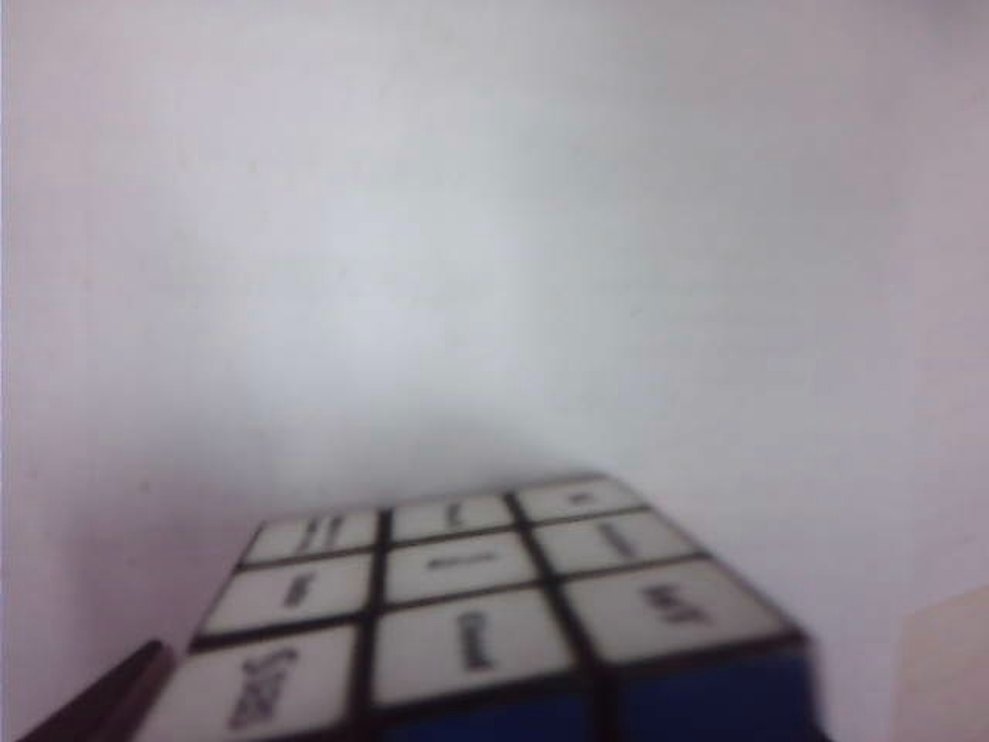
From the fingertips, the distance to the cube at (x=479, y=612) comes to 1.2 inches.
